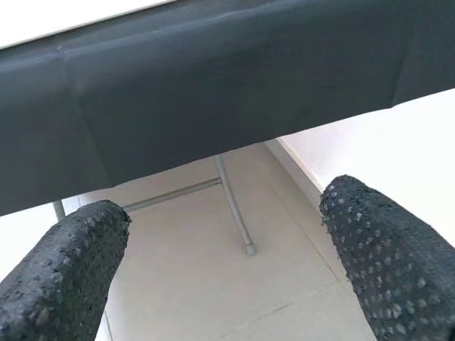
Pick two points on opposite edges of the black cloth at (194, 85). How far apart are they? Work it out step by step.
Physical span ≈ 15.8 cm
Opposite edges: (172, 3), (213, 153)
Span in pixels = √((213 − 172)² + (153 − 3)²) = 156 px
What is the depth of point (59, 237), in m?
0.07
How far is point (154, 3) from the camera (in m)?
0.25
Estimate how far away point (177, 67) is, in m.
0.28
